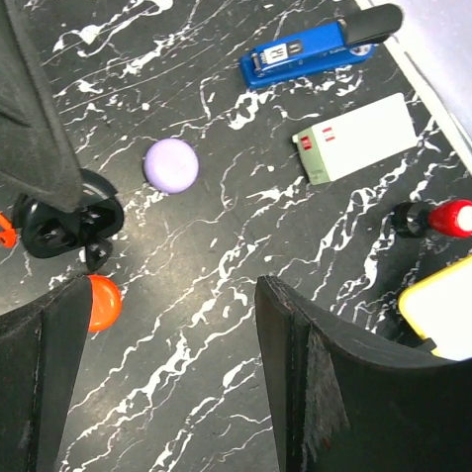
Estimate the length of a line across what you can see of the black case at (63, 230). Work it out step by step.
Real size ≈ 4.7 cm
Edge pixels: (24, 247), (120, 206)
Size in the image = √((120 − 24)² + (247 − 206)²) = 104 px
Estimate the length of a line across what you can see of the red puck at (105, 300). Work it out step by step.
Real size ≈ 4.4 cm
Edge pixels: (105, 277), (105, 329)
Size in the image = 329 − 277 = 52 px
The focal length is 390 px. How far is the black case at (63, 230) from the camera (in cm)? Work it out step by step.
Distance = focal length × real size / size in the image = 390 × 4.7 / 104 = 17.6 cm
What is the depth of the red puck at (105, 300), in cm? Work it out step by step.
Distance = focal length × real size / size in the image = 390 × 4.4 / 52 = 33.0 cm
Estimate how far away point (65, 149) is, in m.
0.149
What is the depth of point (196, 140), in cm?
37.4
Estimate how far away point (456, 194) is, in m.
0.450
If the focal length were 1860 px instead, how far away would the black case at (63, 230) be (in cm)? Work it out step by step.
Distance = focal length × real size / size in the image = 1860 × 4.7 / 104 = 84.1 cm
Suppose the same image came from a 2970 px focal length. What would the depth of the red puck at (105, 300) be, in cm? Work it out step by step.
Distance = focal length × real size / size in the image = 2970 × 4.4 / 52 = 251.3 cm
